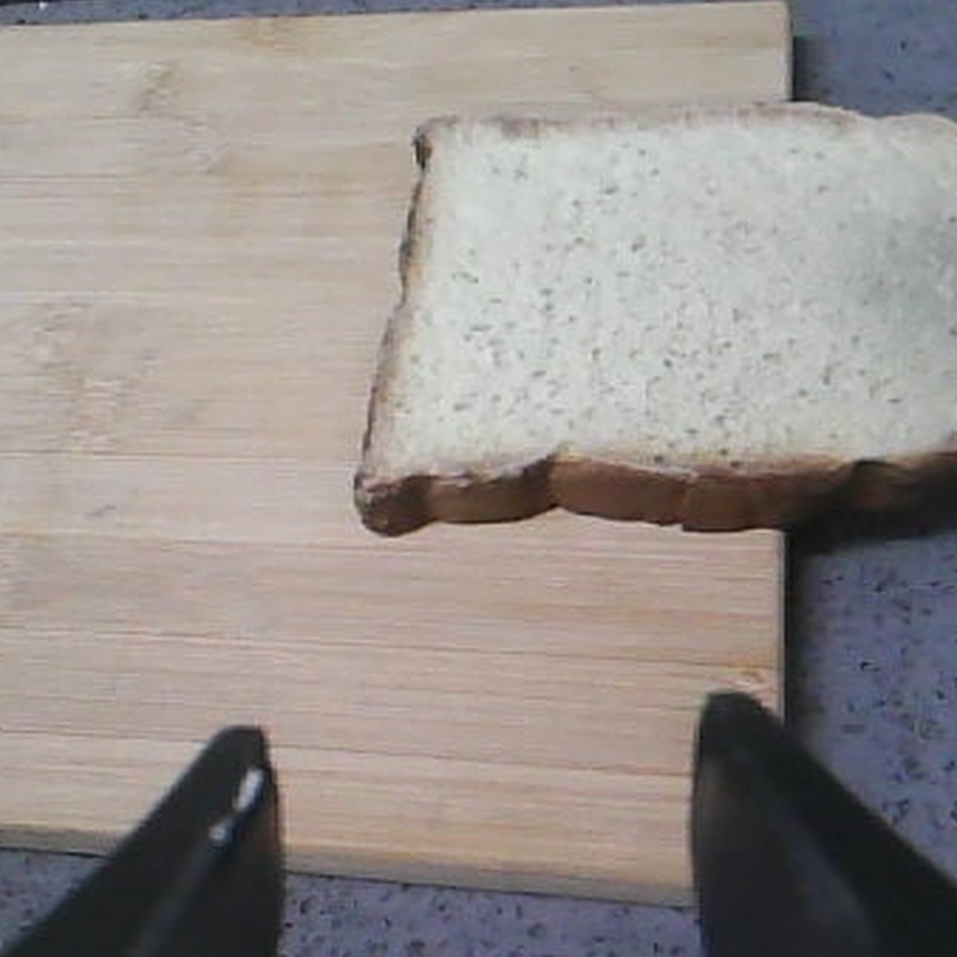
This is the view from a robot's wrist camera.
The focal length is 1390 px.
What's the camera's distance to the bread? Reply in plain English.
That's 11.4 in.
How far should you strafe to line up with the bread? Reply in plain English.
2.1 in to the right, more or less.
